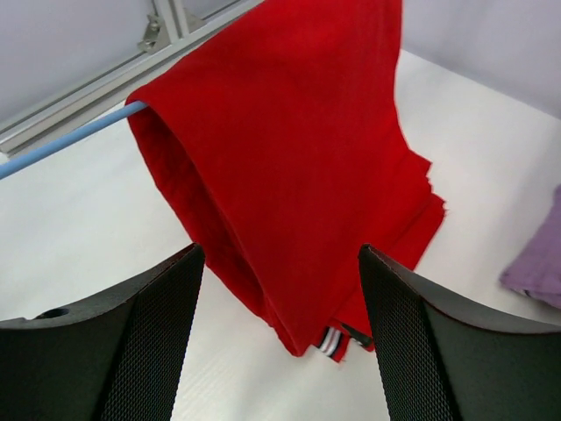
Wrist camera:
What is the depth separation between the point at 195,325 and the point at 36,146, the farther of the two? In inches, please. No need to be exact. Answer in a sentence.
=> That's about 5 inches.
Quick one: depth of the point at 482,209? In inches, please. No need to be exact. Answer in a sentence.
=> The point at 482,209 sits about 16 inches away.
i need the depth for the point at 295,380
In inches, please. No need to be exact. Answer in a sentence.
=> That's 12 inches.
